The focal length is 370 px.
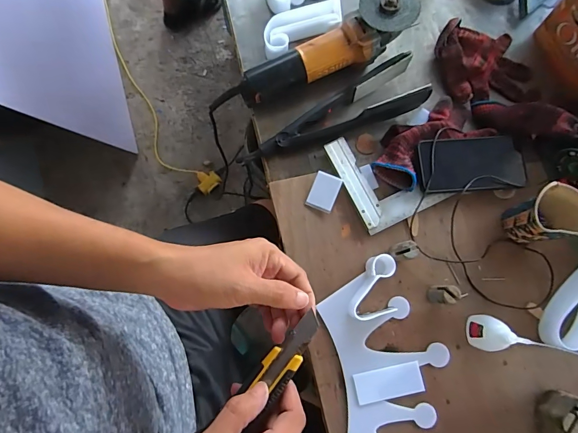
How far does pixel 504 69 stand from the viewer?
24.51 inches

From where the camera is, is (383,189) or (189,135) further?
(189,135)

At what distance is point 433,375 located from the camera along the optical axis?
0.511m

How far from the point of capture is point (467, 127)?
0.599m

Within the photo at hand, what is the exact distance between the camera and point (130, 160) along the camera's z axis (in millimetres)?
1305

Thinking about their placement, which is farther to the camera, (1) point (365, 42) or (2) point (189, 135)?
(2) point (189, 135)

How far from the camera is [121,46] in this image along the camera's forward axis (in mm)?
1379

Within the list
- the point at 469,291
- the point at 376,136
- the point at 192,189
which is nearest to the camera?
the point at 469,291

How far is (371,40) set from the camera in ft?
1.793

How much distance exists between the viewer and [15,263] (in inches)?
12.64

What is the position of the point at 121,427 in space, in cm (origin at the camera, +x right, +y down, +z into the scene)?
(-14.7, 18.5, 32.1)

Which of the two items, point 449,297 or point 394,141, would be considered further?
point 394,141

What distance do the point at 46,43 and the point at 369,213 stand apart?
1.132 m

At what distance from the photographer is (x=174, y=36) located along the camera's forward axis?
140.4 centimetres

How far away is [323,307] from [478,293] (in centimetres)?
22.5

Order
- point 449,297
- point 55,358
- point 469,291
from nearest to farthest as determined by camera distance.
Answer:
point 55,358
point 449,297
point 469,291

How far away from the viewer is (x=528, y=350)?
20.72 inches

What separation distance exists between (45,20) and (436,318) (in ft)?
4.385

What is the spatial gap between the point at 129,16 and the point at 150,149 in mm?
549

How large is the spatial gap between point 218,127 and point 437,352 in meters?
1.118

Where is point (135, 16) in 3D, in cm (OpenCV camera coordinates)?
(-59.7, -77.7, 140.7)

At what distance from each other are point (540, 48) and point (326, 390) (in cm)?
66.3

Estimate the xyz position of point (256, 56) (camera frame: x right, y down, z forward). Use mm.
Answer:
(-55, -266, 608)
